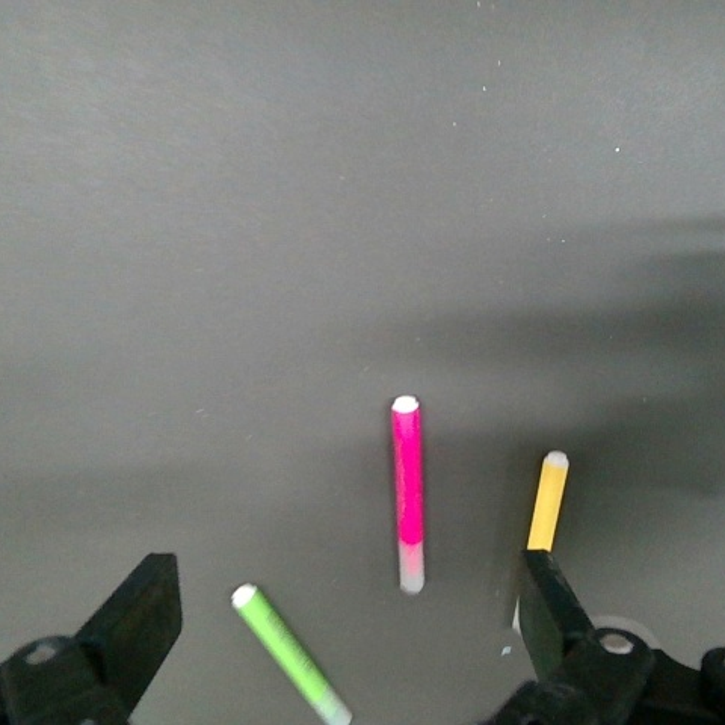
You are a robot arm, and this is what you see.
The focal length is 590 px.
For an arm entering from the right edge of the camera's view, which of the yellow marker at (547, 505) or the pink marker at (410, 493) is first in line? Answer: the yellow marker
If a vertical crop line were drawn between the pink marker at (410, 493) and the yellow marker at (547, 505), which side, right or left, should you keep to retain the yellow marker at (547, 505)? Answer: right
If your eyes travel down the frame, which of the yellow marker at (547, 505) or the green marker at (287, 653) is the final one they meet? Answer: the green marker
